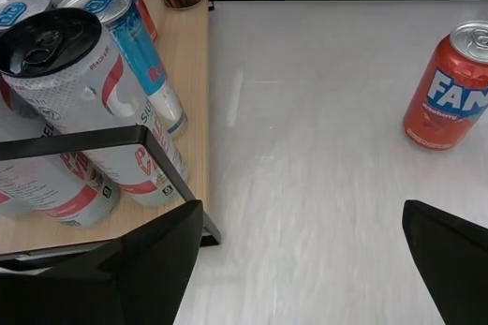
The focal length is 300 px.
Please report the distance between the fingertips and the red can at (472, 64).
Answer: roughly 0.22 m
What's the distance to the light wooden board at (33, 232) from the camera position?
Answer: roughly 0.26 m
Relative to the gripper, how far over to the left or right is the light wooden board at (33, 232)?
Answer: left: 0.22 m
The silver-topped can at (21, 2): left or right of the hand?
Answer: left
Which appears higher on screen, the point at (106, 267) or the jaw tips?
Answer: the jaw tips
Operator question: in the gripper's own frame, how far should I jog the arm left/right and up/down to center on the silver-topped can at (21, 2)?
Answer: left: 0.19 m, up: 0.09 m
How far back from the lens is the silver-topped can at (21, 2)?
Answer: roughly 0.21 m
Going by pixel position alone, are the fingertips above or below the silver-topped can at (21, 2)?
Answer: below
